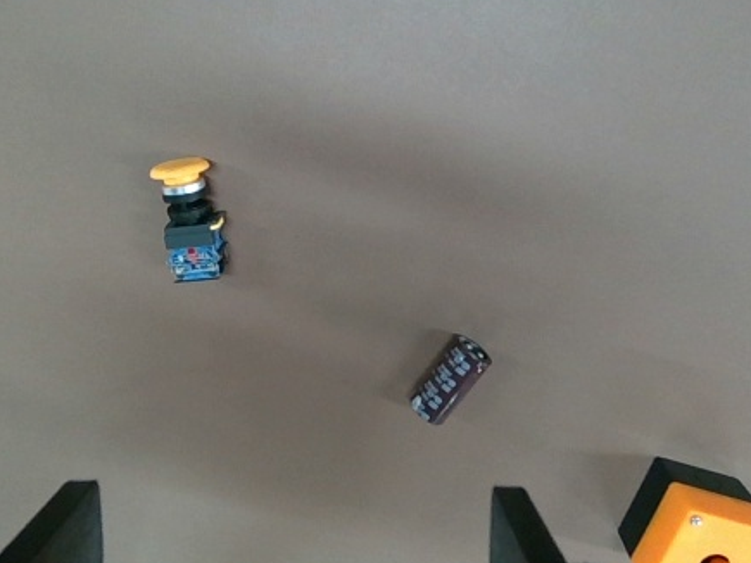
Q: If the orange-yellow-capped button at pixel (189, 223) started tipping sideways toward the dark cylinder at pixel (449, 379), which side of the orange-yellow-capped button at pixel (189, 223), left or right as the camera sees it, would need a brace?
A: right
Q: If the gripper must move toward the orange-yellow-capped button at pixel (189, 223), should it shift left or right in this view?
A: left
